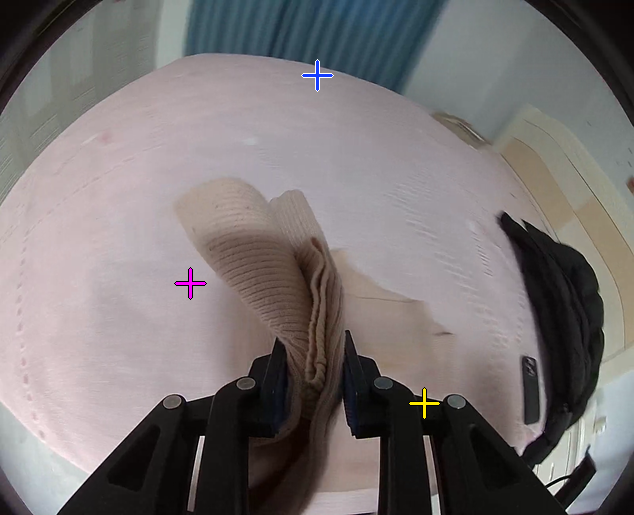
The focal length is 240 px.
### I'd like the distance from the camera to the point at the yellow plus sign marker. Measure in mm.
In this image, the depth of the point at the yellow plus sign marker is roughly 69 mm.

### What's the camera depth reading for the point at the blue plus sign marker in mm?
The image puts the point at the blue plus sign marker at a depth of 897 mm.

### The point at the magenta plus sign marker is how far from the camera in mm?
From where the picture was taken, the point at the magenta plus sign marker is about 261 mm away.

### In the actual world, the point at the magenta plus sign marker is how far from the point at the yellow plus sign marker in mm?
Straight-line distance, the point at the magenta plus sign marker to the point at the yellow plus sign marker: 268 mm.

